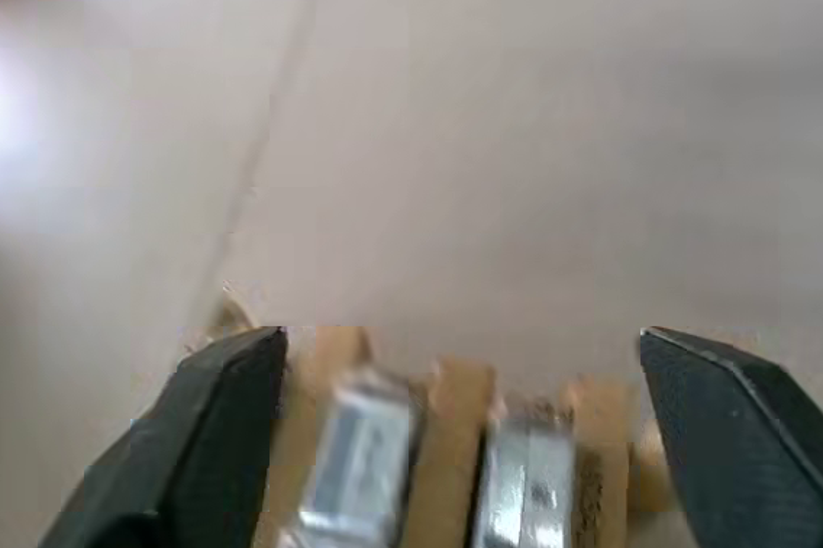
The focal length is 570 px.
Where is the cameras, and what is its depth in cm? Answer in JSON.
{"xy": [358, 448], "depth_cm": 15.2}
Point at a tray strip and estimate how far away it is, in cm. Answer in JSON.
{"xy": [436, 535], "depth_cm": 15.3}
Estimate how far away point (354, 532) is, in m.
0.14
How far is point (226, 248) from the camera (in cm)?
23.8
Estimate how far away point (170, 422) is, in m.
0.07
